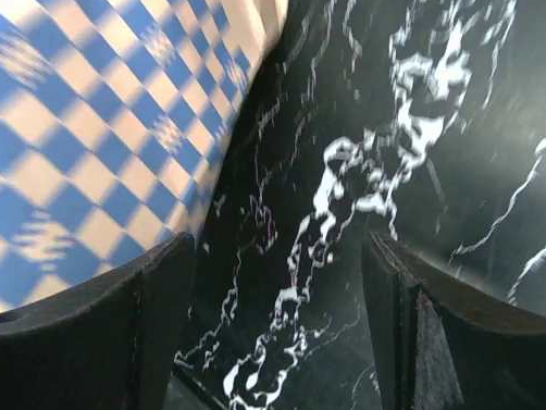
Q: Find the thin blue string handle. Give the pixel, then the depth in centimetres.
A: I don't see the thin blue string handle anywhere in the frame.
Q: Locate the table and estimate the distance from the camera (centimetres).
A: (421, 134), 24 centimeters
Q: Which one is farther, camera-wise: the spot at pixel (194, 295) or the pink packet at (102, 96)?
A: There isn't a pink packet in this view.
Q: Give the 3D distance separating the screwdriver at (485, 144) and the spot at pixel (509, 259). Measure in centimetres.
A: I can't spot any screwdriver.
